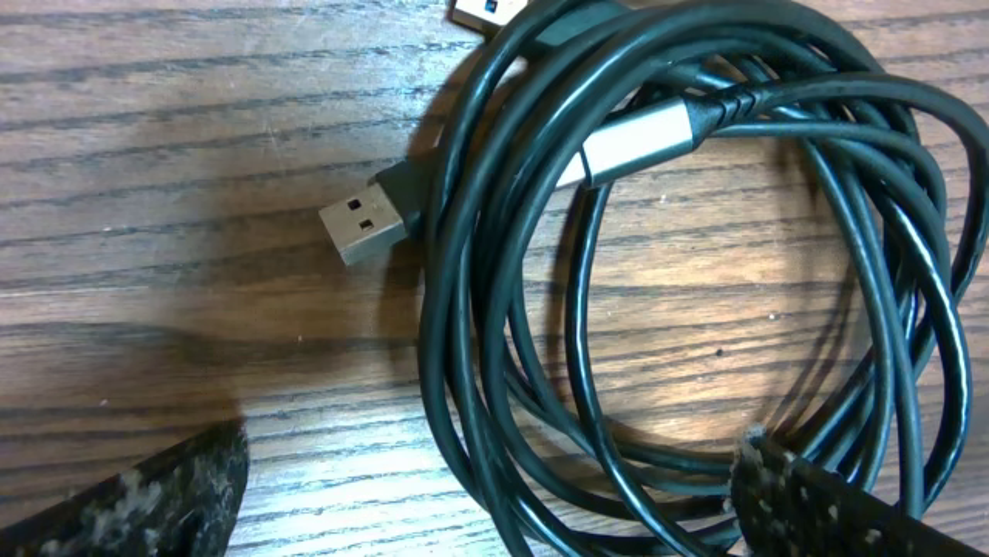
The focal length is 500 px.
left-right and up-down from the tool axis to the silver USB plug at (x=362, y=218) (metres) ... left 0.023 and up 0.043
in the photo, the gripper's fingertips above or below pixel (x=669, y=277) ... below
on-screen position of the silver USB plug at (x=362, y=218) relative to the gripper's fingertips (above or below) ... above
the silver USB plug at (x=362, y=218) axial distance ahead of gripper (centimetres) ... 1.4
